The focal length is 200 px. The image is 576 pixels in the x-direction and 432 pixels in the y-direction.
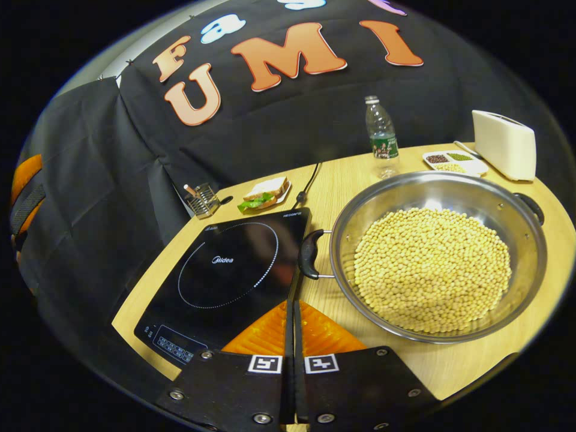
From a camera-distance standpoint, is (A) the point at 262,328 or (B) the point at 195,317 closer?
(A) the point at 262,328

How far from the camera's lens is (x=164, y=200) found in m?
0.805

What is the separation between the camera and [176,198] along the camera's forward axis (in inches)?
33.73

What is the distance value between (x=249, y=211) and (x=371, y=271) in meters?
0.355

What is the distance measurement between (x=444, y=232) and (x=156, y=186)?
1.076 m

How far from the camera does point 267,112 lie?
1.979ft

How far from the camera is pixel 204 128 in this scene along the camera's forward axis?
67.0 centimetres

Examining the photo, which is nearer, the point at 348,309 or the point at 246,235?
the point at 348,309

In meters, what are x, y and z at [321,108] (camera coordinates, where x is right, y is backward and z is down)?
(0.112, -0.558, -0.421)

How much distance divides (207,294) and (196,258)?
0.358ft

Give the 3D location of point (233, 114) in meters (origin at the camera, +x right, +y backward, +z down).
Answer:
(-0.210, -0.623, -0.442)

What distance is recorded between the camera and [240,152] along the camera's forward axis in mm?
732

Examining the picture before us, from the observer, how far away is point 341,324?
0.601 feet

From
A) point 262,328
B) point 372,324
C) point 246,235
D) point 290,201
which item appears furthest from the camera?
point 290,201

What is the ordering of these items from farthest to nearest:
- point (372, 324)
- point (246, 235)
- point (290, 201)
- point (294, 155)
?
1. point (294, 155)
2. point (290, 201)
3. point (246, 235)
4. point (372, 324)

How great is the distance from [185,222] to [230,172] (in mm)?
355

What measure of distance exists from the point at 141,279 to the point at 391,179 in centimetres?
65.4

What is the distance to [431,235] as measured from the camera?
20.3 centimetres

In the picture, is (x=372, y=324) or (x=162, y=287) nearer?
(x=372, y=324)

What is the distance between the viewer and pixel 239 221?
37.4cm

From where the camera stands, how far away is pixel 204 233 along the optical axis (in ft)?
1.274

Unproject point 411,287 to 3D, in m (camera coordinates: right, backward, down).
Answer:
(0.132, -0.162, 0.086)

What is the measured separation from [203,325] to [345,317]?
0.570 ft
